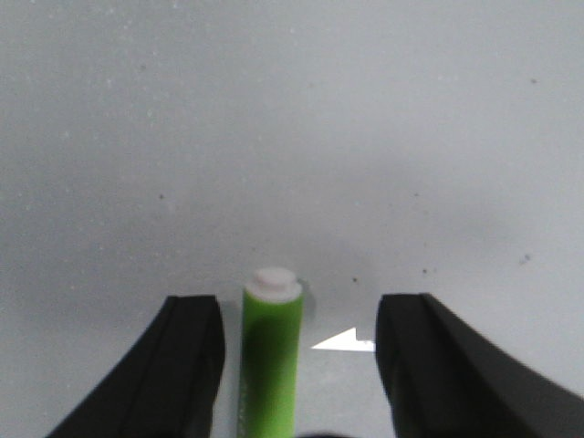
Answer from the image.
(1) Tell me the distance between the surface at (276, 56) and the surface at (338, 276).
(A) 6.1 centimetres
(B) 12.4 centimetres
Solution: (A)
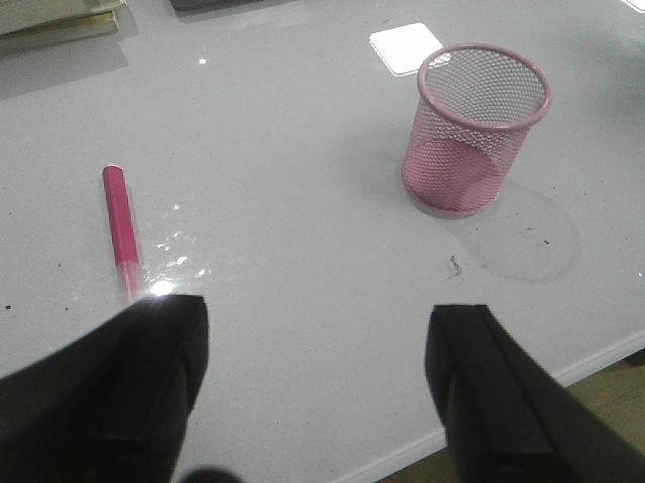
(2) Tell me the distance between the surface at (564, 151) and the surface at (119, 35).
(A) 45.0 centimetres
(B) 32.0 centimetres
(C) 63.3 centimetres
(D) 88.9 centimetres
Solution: (A)
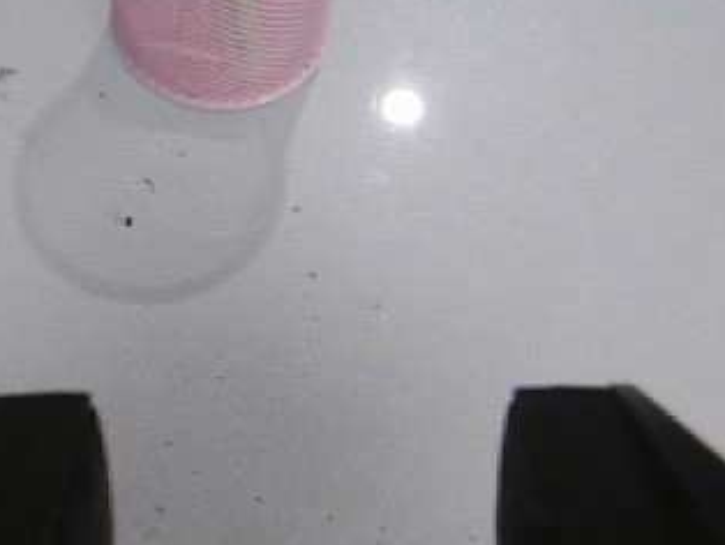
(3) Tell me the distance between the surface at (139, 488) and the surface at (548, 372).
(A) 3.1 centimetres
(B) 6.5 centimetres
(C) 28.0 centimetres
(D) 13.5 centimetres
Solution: (D)
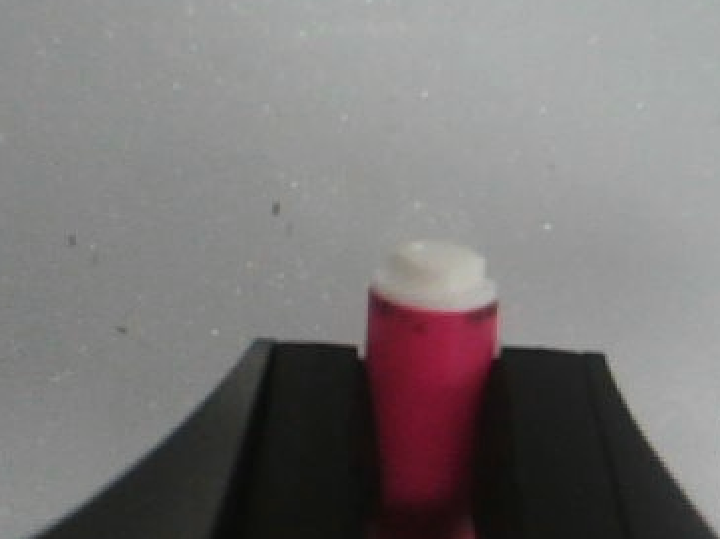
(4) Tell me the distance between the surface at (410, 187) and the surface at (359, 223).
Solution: 0.9 centimetres.
